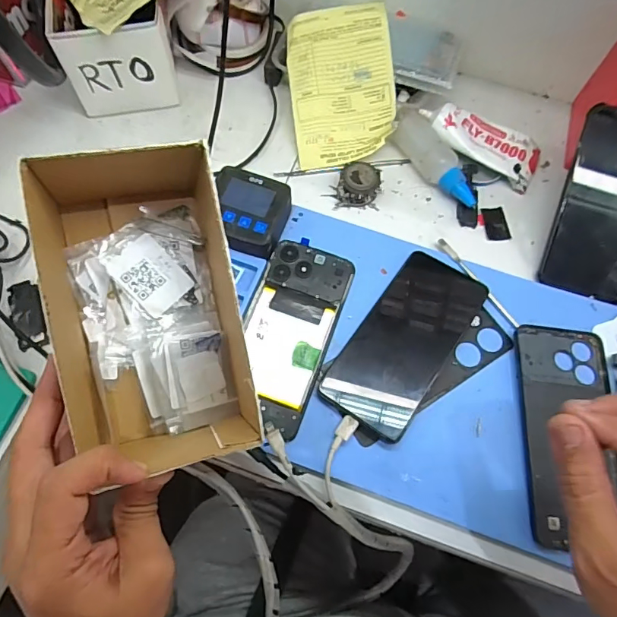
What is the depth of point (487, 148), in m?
0.462
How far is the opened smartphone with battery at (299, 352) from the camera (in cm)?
38.6
